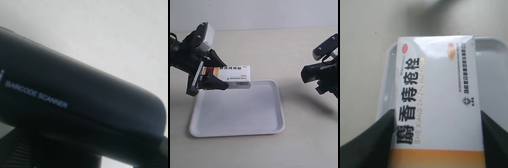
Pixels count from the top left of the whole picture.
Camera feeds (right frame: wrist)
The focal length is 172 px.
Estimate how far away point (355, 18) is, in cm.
31.8
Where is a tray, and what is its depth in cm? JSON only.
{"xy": [506, 91], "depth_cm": 23.8}
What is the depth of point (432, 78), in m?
0.104
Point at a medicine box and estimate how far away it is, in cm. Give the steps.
Location: (436, 98)
Edge pixels: (396, 101), (479, 101)
Apparent size = 479 − 396 = 83 px
Real size ≈ 4.8 cm
Depth = focal length × real size / apparent size = 172 × 4.8 / 83 = 9.9 cm
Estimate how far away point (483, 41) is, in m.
0.271
